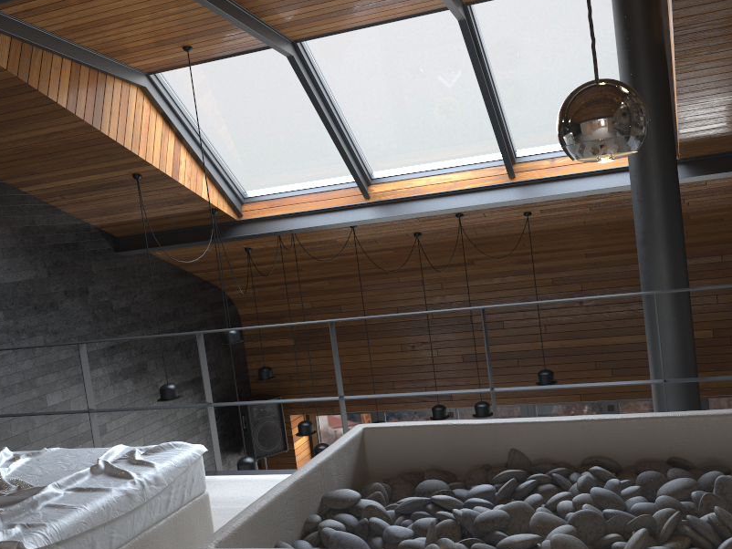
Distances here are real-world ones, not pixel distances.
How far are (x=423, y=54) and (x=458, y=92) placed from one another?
1.50 feet

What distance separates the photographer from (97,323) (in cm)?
777

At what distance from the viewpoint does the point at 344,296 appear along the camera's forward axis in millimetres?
9704

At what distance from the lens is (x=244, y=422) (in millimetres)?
9776

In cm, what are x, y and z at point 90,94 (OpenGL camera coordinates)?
(-198, 130, -591)

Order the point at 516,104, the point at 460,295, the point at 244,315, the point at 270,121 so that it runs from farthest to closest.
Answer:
the point at 244,315 > the point at 460,295 > the point at 270,121 > the point at 516,104

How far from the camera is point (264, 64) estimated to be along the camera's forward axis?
641 cm

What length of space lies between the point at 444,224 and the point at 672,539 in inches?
219

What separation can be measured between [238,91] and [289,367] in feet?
14.3

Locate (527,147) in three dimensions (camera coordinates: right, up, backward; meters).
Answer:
(1.35, 1.07, -6.78)

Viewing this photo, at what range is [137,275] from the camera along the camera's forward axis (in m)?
8.42

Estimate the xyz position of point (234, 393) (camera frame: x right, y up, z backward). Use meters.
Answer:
(-1.62, -1.47, -9.97)

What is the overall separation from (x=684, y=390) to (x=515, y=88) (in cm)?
269

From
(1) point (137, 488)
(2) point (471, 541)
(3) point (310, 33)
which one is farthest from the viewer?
(3) point (310, 33)

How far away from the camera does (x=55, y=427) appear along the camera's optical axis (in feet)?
23.4

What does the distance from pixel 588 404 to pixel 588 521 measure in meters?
7.17

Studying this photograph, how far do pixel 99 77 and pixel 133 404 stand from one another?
351cm

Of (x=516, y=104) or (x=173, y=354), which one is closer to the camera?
(x=516, y=104)

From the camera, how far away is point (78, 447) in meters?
7.37

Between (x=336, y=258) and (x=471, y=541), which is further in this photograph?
(x=336, y=258)

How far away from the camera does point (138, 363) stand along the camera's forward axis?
27.2ft

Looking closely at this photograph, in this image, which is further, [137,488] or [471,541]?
[137,488]

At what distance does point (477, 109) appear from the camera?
651 cm
